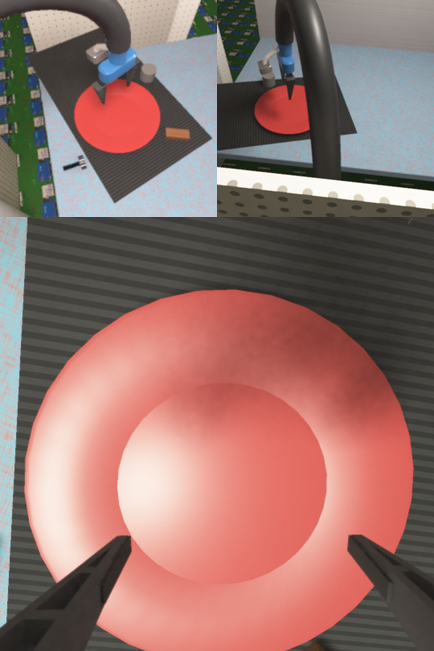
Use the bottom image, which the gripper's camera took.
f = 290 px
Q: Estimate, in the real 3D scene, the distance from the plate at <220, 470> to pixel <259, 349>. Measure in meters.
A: 0.09 m
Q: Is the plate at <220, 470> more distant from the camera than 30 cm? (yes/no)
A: No
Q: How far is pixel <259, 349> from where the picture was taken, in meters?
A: 0.19 m
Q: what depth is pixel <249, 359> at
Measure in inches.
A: 8 in
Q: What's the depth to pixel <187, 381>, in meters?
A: 0.20 m
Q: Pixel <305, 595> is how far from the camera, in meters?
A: 0.22 m
